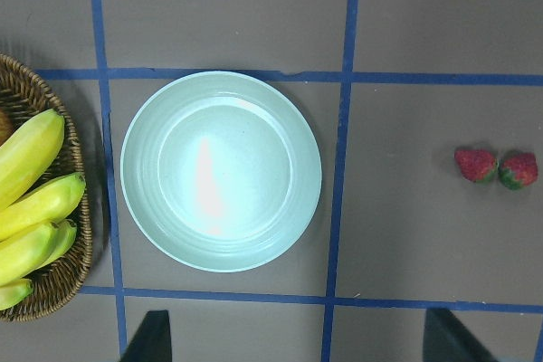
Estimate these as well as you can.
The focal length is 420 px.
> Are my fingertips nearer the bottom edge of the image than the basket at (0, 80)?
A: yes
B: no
A: yes
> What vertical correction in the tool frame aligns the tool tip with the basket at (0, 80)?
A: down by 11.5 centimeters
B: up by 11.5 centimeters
B: up by 11.5 centimeters
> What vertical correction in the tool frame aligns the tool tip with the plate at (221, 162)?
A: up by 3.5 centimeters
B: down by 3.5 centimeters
A: up by 3.5 centimeters
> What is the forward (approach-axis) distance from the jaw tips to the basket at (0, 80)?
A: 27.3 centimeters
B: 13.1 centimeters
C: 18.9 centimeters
A: 27.3 centimeters
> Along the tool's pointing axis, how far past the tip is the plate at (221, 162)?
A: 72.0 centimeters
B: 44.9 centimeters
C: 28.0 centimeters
C: 28.0 centimeters
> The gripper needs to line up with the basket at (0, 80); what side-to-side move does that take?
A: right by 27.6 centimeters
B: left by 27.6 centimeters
B: left by 27.6 centimeters
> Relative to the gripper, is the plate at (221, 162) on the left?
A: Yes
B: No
A: Yes
